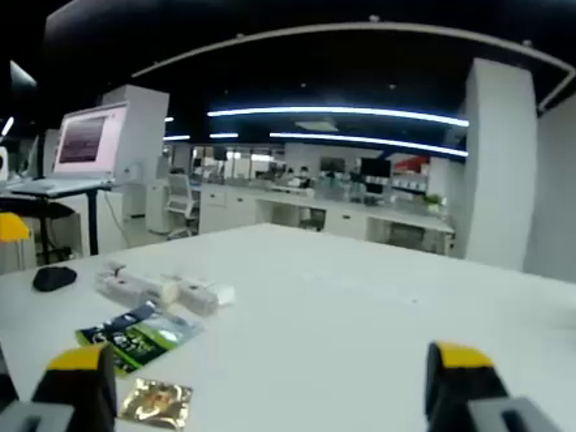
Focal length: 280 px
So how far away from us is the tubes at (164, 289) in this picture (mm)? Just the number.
398
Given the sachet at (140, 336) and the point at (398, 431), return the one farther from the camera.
sachet at (140, 336)
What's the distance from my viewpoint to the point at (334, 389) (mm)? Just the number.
258
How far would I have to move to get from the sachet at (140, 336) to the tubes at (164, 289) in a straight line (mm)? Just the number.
109
